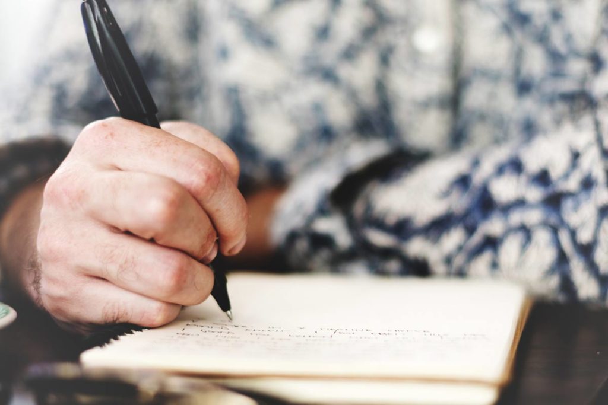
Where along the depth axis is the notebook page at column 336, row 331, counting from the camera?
35.0 centimetres.
